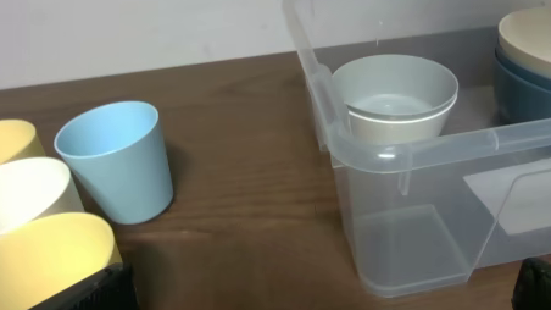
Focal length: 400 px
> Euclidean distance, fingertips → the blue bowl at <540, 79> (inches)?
12.2 in.
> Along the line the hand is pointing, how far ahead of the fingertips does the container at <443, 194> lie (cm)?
10.3 cm.
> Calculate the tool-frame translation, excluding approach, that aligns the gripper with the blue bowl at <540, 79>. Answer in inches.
7.3 in to the right and 1.0 in down.
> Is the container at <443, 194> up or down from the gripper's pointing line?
Down.
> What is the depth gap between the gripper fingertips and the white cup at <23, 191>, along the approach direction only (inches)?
6.6 in.
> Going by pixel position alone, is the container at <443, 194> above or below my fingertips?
Above.
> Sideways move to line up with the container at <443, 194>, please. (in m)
0.067 m to the right.
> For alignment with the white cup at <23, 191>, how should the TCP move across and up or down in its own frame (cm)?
21.2 cm to the left and 8.5 cm down.
